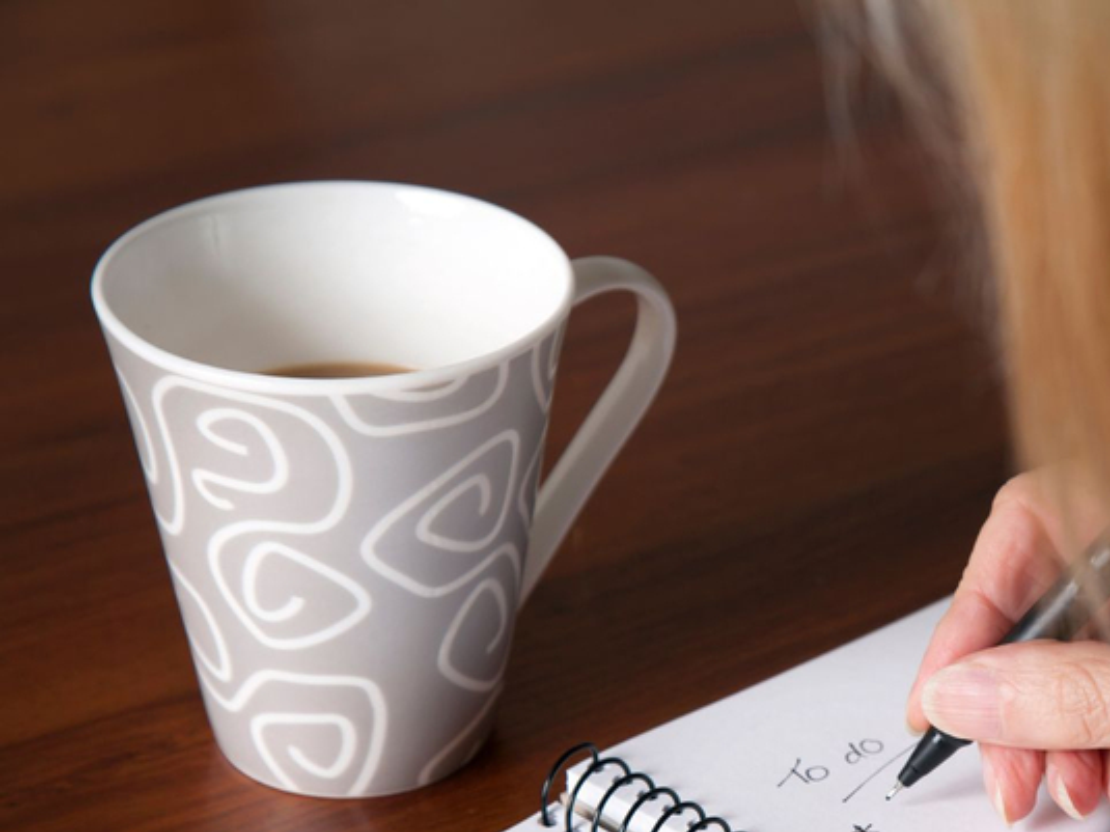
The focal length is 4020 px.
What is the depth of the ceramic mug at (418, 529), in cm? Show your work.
Edges: (380, 181), (380, 795)
True size ≈ 11.8 cm
Apparent size = 795 - 181 = 614 px
Depth = focal length · true size / apparent size = 4020 · 11.8 / 614 = 77.3 cm
